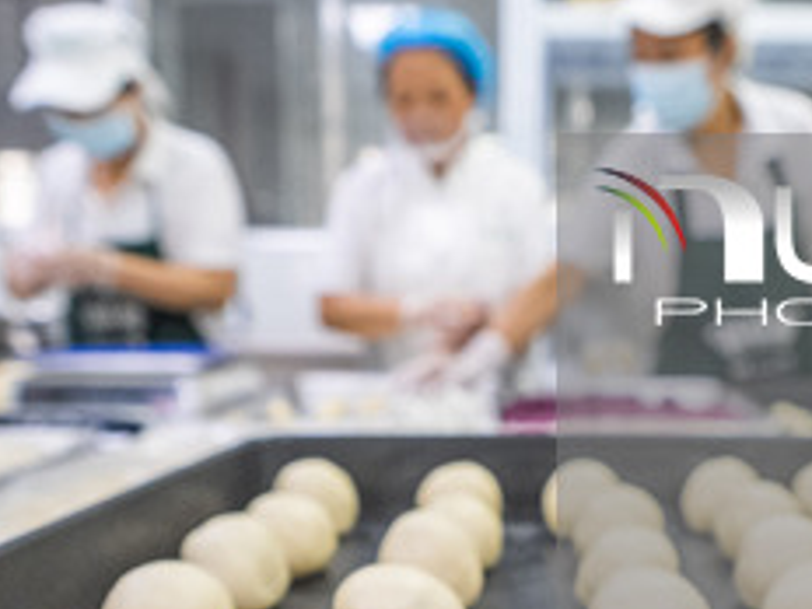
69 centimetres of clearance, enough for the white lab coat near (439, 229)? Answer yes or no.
Yes.
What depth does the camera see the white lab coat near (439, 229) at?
Around 95.9 inches.
